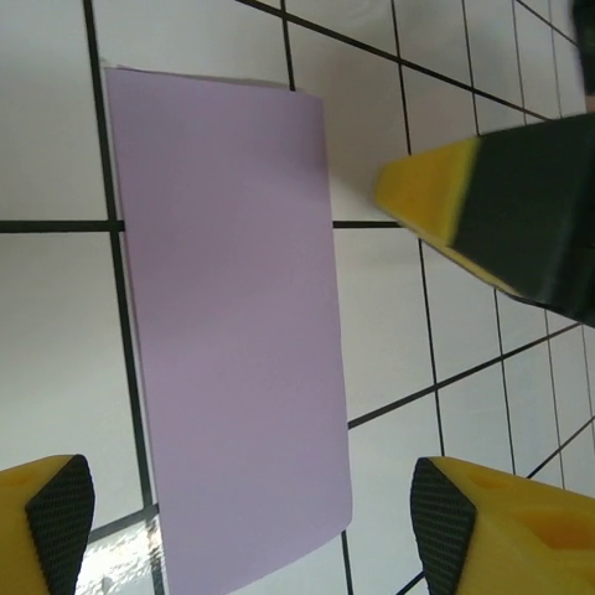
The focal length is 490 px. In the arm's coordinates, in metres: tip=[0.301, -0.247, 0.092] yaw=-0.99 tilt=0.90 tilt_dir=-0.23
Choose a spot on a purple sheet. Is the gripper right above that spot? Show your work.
Purple sheet: at (223, 160)
Going straight down, the gripper lands at: (75, 429)
Gap right in the image ≈ 0.057 m
Gap up in the image ≈ 0.103 m
Image right, in the arm's axes = (cos(yaw), sin(yaw)) = (cos(-0.99), sin(-0.99)) = (0.549, -0.836)
Image up, in the arm's axes = (-sin(yaw), cos(yaw)) = (0.836, 0.549)
Move = gap right × image right + gap up × image up = 0.057 × (0.549, -0.836) + 0.103 × (0.836, 0.549) = (0.117, 0.009) m
Goal = tip + move = (0.301, -0.247) + (0.117, 0.009) = (0.418, -0.238) m
Distance to move = √(0.117² + 0.009²) = 0.117 m
Lined up (within 0.02 m)? 0.117 ≥ 0.02, so no
